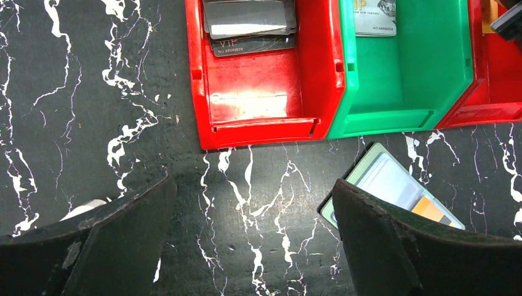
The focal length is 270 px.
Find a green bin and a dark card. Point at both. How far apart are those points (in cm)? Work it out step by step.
Green bin: pixel (410, 71), depth ≈ 28.8 cm
Dark card: pixel (227, 47), depth ≈ 26.6 cm
Gap across the image ≈ 19.8 cm
Depth gap = 28.8 - 26.6 = 2.2 cm
Distance = √(gap across the image² + depth gap²) = √(19.8² + 2.2²) = 19.9 cm
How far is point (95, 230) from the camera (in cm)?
7.7
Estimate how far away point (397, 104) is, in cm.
30.2
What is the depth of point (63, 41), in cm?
24.9
